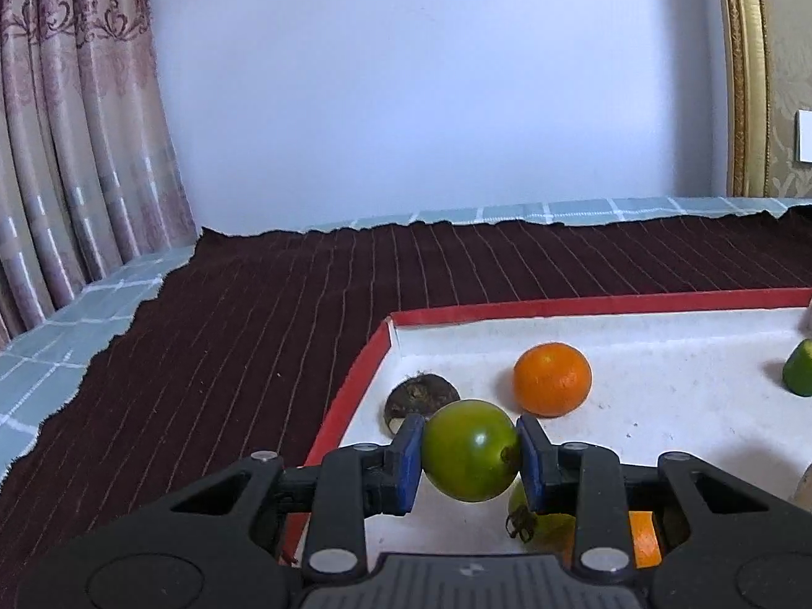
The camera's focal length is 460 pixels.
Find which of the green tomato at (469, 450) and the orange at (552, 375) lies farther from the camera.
The orange
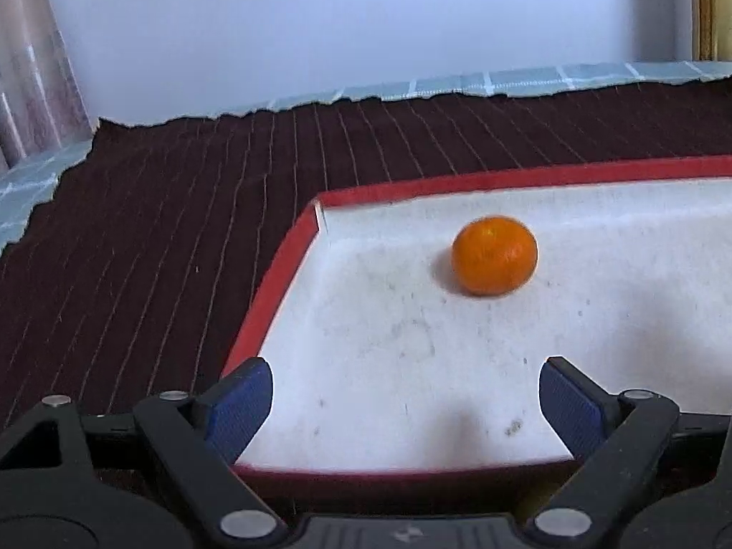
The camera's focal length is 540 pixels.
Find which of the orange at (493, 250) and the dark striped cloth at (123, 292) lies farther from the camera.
The dark striped cloth
